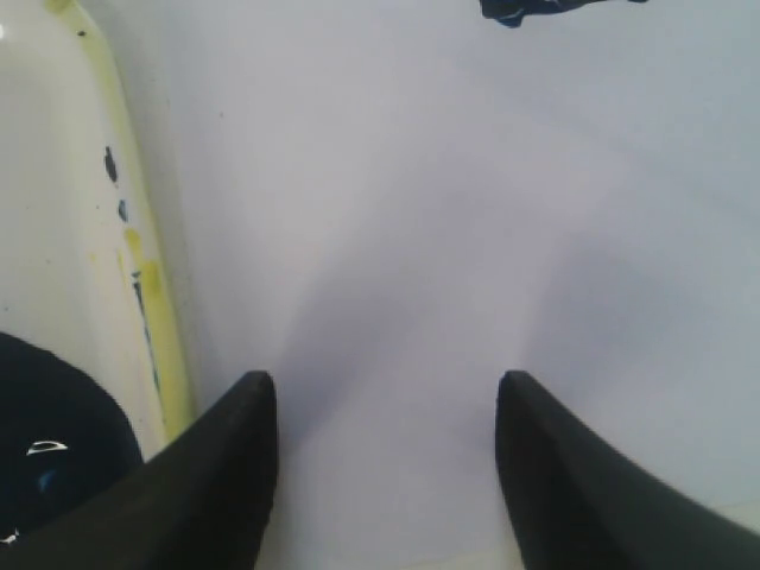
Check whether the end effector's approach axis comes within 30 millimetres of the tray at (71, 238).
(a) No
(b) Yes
a
